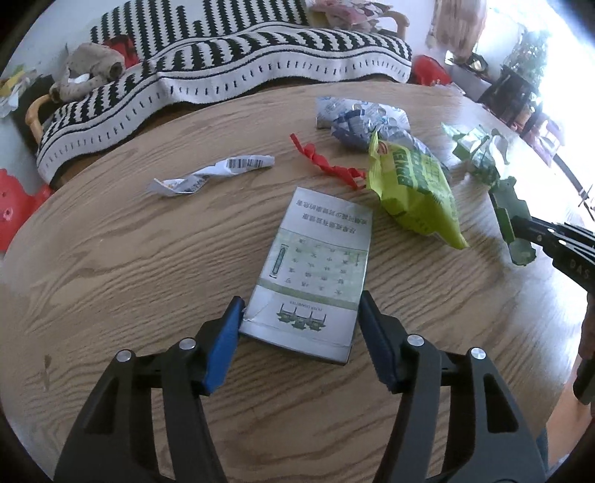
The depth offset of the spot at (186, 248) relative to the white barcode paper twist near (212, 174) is -25 millimetres.
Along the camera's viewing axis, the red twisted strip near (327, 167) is 188 millimetres out.
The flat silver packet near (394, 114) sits 220 millimetres from the camera.
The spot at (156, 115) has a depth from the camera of 554 millimetres.
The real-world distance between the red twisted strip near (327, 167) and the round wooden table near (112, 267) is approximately 205 millimetres.
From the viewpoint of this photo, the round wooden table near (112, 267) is 144 millimetres away.
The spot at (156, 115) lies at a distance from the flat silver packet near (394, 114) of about 711 millimetres.
